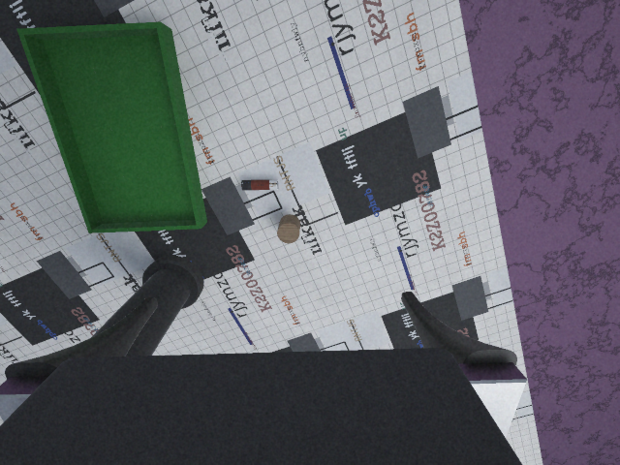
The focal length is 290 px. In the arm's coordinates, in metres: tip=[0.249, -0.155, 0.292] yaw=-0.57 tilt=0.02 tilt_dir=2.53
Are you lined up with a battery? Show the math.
Battery: at (260, 184)
Spot straight below the gripper: (300, 171)
Gap right in the image: about -0.055 m
Gap up in the image: about -0.014 m
Image right, in the arm's axes = (cos(yaw), sin(yaw)) = (cos(-0.57), sin(-0.57)) = (0.842, -0.540)
Image up, in the arm's axes = (-sin(yaw), cos(yaw)) = (0.540, 0.842)
Move = gap right * image right + gap up * image up = -0.055 * (0.842, -0.540) + (-0.014) * (0.540, 0.842) = (-0.054, 0.018) m
New position = tip + move = (0.249, -0.155) + (-0.054, 0.018) = (0.195, -0.137) m
Distance to move = sqrt((-0.054)^2 + 0.018^2) = 0.057 m
Lined up (within 0.02 m)? 0.057 >= 0.02, so no
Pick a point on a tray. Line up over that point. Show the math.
Tray: at (119, 123)
Spot straight below the gripper: (300, 171)
Gap right in the image: about -0.235 m
Gap up in the image: about 0.065 m
Image right, in the arm's axes = (cos(yaw), sin(yaw)) = (cos(-0.57), sin(-0.57)) = (0.842, -0.540)
Image up, in the arm's axes = (-sin(yaw), cos(yaw)) = (0.540, 0.842)
Move = gap right * image right + gap up * image up = -0.235 * (0.842, -0.540) + 0.065 * (0.540, 0.842) = (-0.163, 0.182) m
New position = tip + move = (0.249, -0.155) + (-0.163, 0.182) = (0.086, 0.027) m
Distance to move = sqrt((-0.163)^2 + 0.182^2) = 0.244 m
Lined up to begin with (within 0.02 m)? 0.244 >= 0.02, so no
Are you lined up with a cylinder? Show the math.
Cylinder: at (289, 229)
Spot straight below the gripper: (300, 171)
Gap right in the image: about -0.016 m
Gap up in the image: about -0.072 m
Image right, in the arm's axes = (cos(yaw), sin(yaw)) = (cos(-0.57), sin(-0.57)) = (0.842, -0.540)
Image up, in the arm's axes = (-sin(yaw), cos(yaw)) = (0.540, 0.842)
Move = gap right * image right + gap up * image up = -0.016 * (0.842, -0.540) + (-0.072) * (0.540, 0.842) = (-0.052, -0.052) m
New position = tip + move = (0.249, -0.155) + (-0.052, -0.052) = (0.197, -0.207) m
Distance to move = sqrt((-0.052)^2 + (-0.052)^2) = 0.074 m
Lined up (within 0.02 m)? 0.074 >= 0.02, so no
